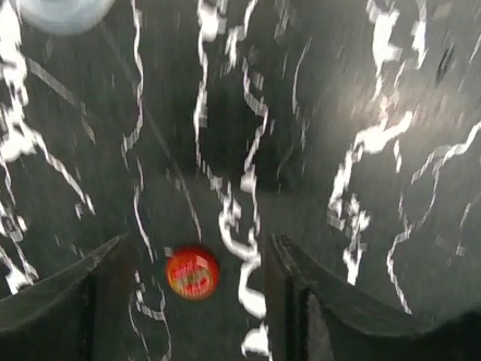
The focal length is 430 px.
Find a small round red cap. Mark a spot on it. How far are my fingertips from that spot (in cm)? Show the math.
Where the fingertips would meet: pixel (197, 242), depth: about 14.9 cm
Small round red cap: pixel (192, 272), depth: about 21.2 cm
Forward = object depth - fingertip depth = 21.2 - 14.9 = 6.3 cm
Right of the fingertips: about -0.6 cm
Down from the fingertips: about 2.2 cm
Straight-line distance = sqrt(forward^2 + right^2 + down^2) = sqrt(6.3^2 + (-0.6)^2 + 2.2^2) = 6.7 cm
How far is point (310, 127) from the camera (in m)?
0.177
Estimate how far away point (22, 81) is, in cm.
18.8
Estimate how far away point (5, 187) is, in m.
0.215
